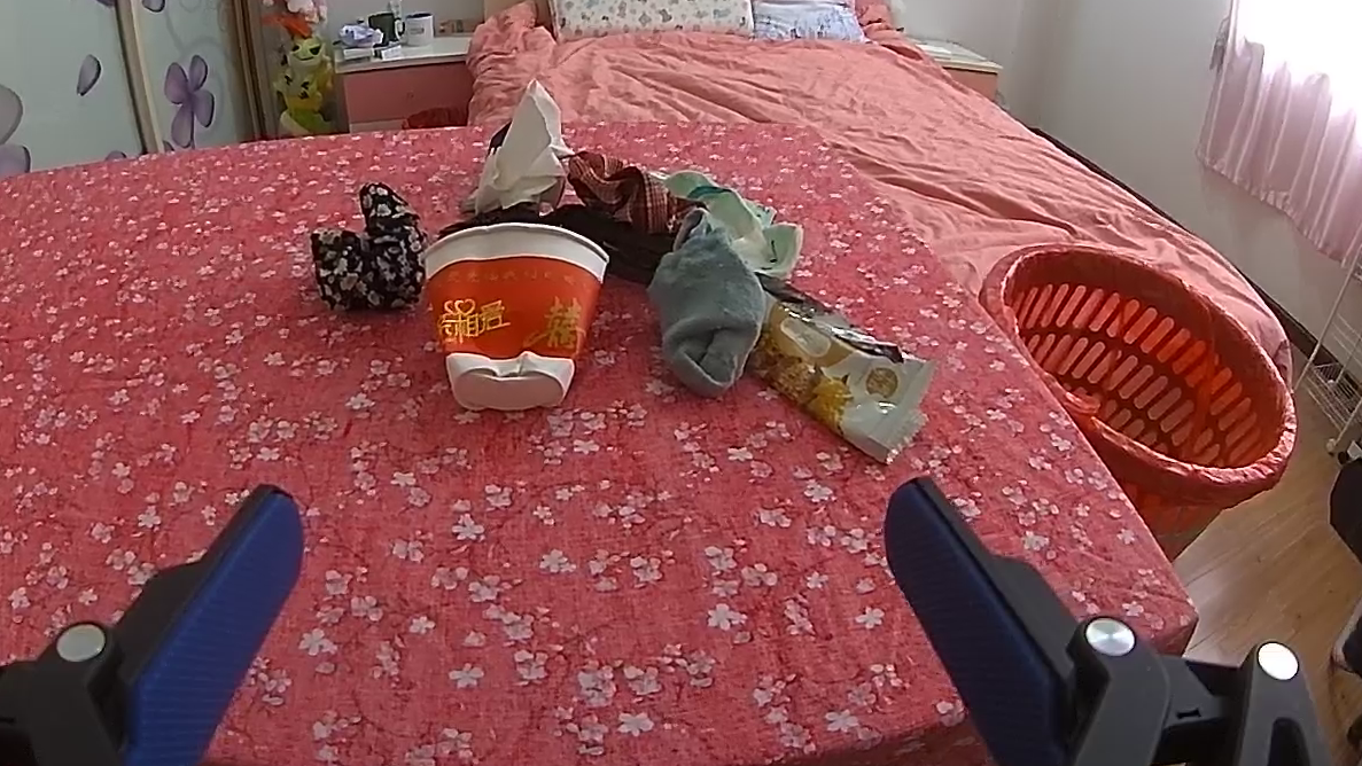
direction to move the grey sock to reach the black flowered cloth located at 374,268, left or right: left
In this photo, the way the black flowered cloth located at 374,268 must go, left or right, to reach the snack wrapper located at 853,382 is right.
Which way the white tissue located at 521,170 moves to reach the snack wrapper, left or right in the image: right.
